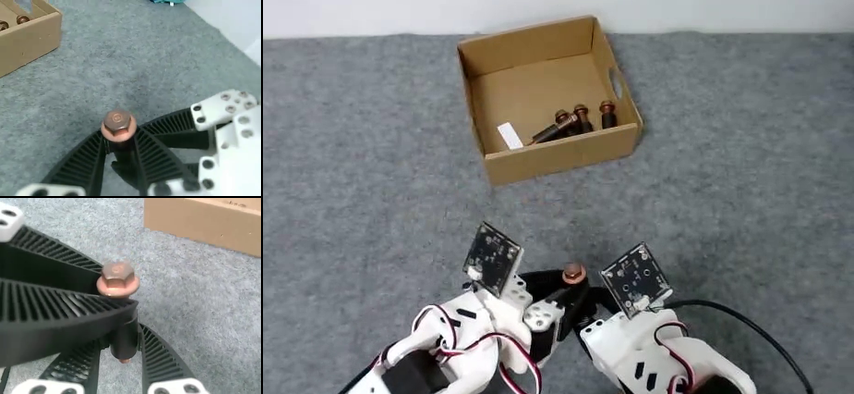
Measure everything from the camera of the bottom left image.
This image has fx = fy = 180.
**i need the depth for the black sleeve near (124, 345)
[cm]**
12.1

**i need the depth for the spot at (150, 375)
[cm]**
8.5

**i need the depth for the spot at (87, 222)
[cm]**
30.8

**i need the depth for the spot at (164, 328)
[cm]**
23.0

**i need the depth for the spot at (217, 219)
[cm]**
24.3

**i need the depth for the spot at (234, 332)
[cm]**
22.5

